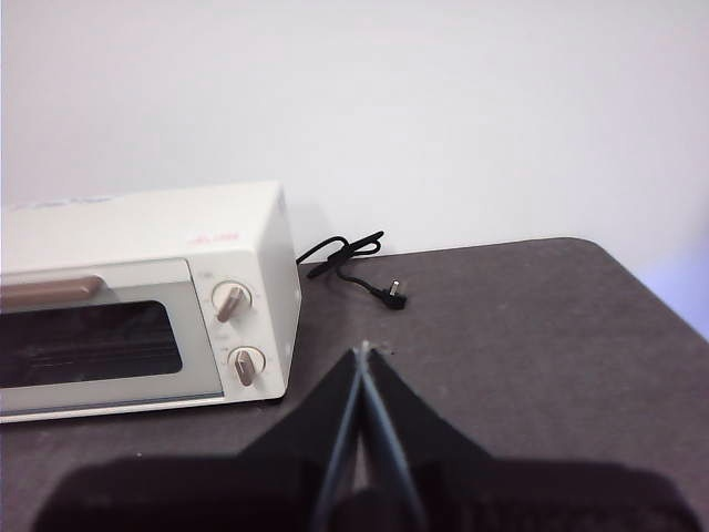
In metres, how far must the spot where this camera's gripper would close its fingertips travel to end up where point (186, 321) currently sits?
0.401

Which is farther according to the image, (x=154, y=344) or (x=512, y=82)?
(x=512, y=82)

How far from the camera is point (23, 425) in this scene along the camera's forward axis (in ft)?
1.832

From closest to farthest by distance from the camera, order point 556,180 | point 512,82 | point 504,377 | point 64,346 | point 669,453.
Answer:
point 669,453, point 64,346, point 504,377, point 512,82, point 556,180

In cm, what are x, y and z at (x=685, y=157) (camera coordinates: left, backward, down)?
(-51.7, -80.5, -17.1)

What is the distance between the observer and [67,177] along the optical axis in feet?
2.545

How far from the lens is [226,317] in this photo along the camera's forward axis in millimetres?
463

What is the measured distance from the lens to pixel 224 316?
46.2 cm

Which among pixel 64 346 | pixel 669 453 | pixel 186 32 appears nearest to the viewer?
pixel 669 453

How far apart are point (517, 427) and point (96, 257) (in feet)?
1.435

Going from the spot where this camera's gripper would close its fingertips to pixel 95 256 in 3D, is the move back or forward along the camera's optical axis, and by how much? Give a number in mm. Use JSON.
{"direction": "forward", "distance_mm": 339}

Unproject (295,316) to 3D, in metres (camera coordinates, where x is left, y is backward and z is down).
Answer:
(0.087, -0.639, 0.067)

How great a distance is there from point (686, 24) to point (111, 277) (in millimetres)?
824

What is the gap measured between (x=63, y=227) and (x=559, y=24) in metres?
0.694

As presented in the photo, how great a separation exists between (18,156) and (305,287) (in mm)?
475

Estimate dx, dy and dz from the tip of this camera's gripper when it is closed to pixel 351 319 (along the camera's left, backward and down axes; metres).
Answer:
(0.017, -0.580, 0.049)

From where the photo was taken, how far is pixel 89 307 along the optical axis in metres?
0.475

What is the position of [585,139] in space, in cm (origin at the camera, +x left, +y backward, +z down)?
(-34.8, -78.7, -19.6)

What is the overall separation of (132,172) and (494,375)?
2.002ft

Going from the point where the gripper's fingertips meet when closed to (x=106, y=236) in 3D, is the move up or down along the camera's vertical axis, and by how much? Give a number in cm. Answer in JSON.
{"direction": "up", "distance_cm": 5.7}

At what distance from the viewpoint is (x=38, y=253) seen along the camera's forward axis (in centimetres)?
48.0

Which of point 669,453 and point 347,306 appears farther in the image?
point 347,306

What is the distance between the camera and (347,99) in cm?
74.4

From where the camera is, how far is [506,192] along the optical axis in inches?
32.50

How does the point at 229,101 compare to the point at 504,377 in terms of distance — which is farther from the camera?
the point at 229,101

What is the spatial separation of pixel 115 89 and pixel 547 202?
2.262 ft

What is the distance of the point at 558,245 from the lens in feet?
2.821
